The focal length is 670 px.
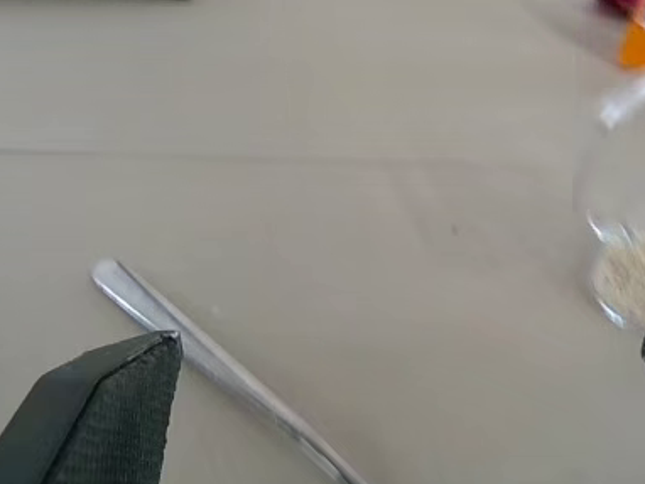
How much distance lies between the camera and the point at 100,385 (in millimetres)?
77

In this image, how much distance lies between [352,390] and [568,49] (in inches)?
17.01

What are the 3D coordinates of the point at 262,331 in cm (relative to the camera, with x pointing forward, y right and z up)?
(20.8, -1.8, -2.8)

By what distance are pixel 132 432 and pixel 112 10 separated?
396 mm

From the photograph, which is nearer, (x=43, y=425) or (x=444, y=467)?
(x=43, y=425)

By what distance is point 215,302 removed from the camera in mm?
216

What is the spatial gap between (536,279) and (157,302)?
0.467ft

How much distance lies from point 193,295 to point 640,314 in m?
0.166

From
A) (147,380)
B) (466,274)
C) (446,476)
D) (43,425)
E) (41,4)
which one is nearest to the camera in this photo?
(43,425)

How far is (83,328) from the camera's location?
19.8 centimetres

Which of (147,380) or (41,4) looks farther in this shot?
(41,4)

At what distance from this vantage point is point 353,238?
0.261 m

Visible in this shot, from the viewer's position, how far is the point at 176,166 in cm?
28.5

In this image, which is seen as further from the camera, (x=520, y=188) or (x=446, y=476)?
(x=520, y=188)

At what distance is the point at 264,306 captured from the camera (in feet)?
0.715

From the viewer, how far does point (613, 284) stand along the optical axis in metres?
0.260

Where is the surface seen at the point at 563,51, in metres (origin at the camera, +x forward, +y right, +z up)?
(0.525, 0.187, 0.148)

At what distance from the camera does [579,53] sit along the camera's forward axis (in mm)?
527

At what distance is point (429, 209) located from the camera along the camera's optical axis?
28.9 cm

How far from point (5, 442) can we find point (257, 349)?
0.135 m

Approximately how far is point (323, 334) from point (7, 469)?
0.151m

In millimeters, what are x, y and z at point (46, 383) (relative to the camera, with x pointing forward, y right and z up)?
(78, -32, -17)

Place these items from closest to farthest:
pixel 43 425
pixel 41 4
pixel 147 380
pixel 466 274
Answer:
pixel 43 425 → pixel 147 380 → pixel 466 274 → pixel 41 4
